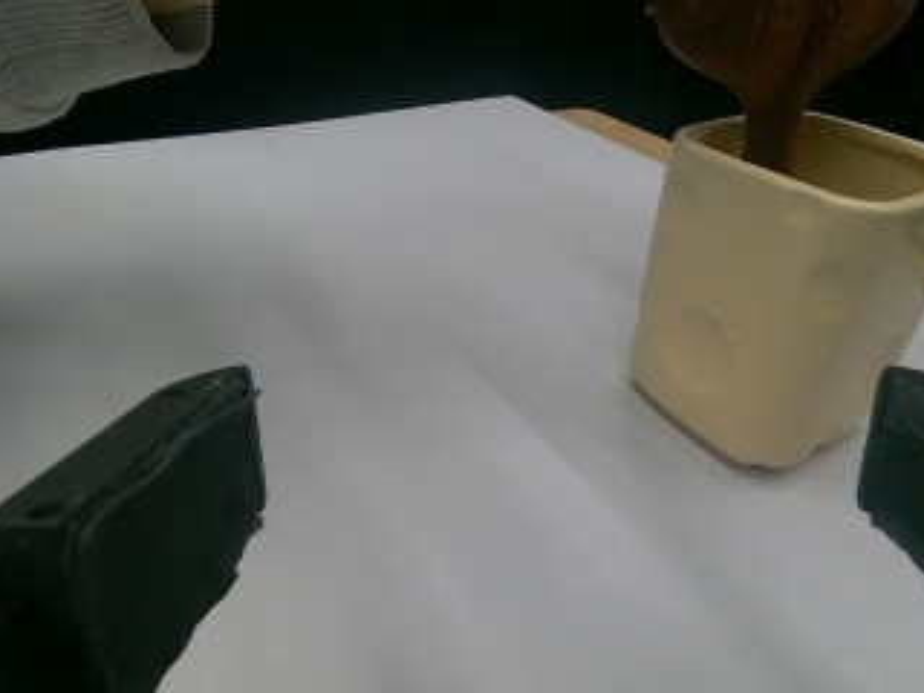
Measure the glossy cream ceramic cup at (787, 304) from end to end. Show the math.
Real span ≈ 13.5 cm
Endpoints: (739, 461), (844, 121)
Span in the image = √((844 − 739)² + (461 − 121)²) = 356 px
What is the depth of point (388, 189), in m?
0.44
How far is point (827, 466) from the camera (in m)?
0.24
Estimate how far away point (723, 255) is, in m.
0.20
